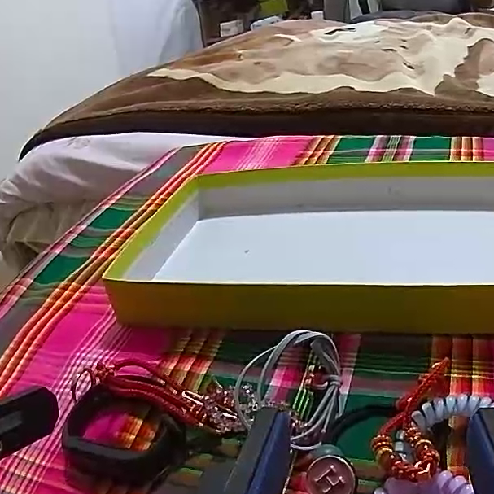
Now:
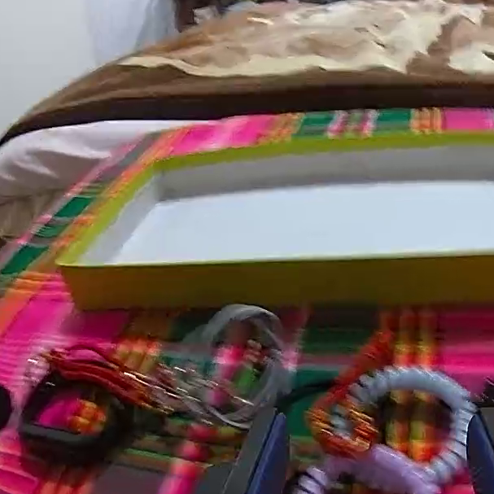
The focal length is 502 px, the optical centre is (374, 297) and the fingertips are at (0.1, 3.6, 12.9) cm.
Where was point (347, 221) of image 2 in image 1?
[391, 247]
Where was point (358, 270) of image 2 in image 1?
[404, 297]
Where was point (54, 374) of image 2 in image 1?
[100, 389]
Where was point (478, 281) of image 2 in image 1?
out of view
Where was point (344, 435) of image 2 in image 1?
[405, 459]
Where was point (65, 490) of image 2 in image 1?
out of view
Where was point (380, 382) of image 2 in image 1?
[438, 409]
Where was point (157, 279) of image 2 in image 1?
[203, 297]
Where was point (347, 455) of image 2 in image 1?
[410, 479]
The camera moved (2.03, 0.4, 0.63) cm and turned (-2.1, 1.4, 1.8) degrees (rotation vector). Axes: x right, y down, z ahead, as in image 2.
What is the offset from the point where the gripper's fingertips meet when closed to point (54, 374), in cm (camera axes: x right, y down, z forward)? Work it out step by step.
In image 1: (100, 389)
Lens distortion: too large to triangulate
Estimated depth: about 21.5 cm
Right of the camera: about -16.2 cm
Down from the camera: about 3.9 cm
Offset = (right, down, depth) - fingertips = (-16.2, 3.9, 21.5) - (0.1, 3.6, 12.9) = (-16.3, 0.3, 8.6) cm
Between the fingers? no
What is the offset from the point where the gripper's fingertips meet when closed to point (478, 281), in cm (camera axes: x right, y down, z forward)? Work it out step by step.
In image 1: out of view, so can't triangulate
Estimated depth: about 23.6 cm
Right of the camera = (x - centre x) * depth / focal length = (478 - 374) * 23.6 / 502 = 4.9 cm
Down from the camera = (y - centre y) * depth / focal length = (281 - 297) * 23.6 / 502 = -0.8 cm
Offset = (right, down, depth) - fingertips = (4.9, -0.8, 23.6) - (0.1, 3.6, 12.9) = (4.8, -4.4, 10.7) cm
Between the fingers? no
